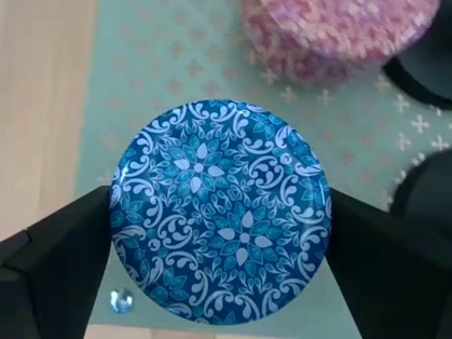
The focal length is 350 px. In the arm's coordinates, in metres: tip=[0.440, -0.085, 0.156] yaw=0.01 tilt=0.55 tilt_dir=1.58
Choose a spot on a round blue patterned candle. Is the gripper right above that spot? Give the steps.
Round blue patterned candle: pixel (222, 200)
Going straight down, the gripper lands at: (219, 201)
Error right in the image ~ -0.001 m
Error up in the image ~ -0.001 m
Image right, in the arm's axes = (cos(yaw), sin(yaw)) = (cos(0.01), sin(0.01)) = (1.000, 0.010)
Image up, in the arm's axes = (-sin(yaw), cos(yaw)) = (-0.010, 1.000)
Move = error right * image right + error up * image up = -0.001 * (1.000, 0.010) + (-0.001) * (-0.010, 1.000) = (-0.001, -0.001) m
New position = tip + move = (0.440, -0.085) + (-0.001, -0.001) = (0.439, -0.086) m
Length of the move = sqrt((-0.001)**2 + (-0.001)**2) = 0.001 m
Lined up (within 0.02 m)? 0.001 < 0.02, so yes
